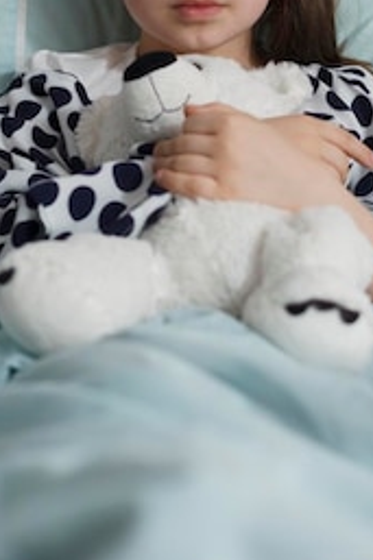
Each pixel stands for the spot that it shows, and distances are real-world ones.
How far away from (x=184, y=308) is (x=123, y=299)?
0.21 feet

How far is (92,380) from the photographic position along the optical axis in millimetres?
850

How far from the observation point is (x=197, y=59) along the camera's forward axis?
1.39 metres

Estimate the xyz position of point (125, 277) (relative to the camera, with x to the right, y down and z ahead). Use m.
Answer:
(-0.04, 0.00, 1.10)

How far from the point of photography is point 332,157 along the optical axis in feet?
4.32

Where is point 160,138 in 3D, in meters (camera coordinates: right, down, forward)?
(-0.02, -0.11, 1.31)

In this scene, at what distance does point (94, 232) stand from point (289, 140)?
175 millimetres

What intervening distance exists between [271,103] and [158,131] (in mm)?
136

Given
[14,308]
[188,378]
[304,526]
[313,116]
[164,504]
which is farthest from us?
[313,116]

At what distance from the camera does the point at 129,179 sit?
4.12 ft

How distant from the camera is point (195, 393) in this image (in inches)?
32.0

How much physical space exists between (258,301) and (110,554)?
660mm

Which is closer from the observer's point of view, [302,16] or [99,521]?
[99,521]

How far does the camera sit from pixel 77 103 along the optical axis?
4.63 ft

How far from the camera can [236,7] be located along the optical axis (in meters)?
1.40

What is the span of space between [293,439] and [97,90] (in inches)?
30.3

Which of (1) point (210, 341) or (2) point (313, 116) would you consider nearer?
(1) point (210, 341)

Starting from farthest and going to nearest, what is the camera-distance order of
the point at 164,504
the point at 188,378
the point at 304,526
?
the point at 188,378
the point at 164,504
the point at 304,526

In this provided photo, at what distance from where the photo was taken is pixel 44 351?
3.46 ft

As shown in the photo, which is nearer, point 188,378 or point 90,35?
point 188,378

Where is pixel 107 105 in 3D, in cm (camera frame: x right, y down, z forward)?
(-7, -15, 137)

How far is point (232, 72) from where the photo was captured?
139 cm

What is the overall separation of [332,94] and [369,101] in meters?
0.04
